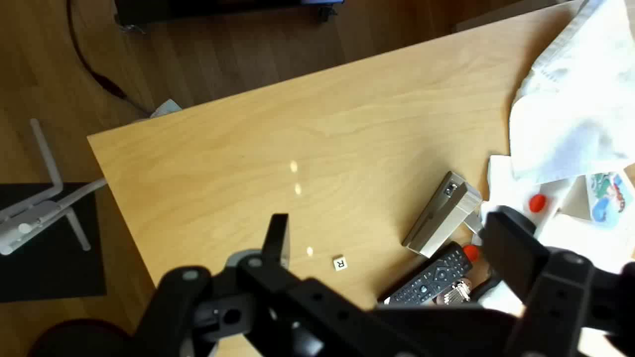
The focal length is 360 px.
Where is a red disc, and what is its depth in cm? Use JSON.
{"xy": [472, 252], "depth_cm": 61.1}
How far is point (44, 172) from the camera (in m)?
1.154
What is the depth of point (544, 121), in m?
0.595
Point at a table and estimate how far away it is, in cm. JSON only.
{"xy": [223, 148], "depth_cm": 49.7}
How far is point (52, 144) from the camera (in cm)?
113.9
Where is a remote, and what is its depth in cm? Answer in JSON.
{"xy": [429, 278], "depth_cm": 57.7}
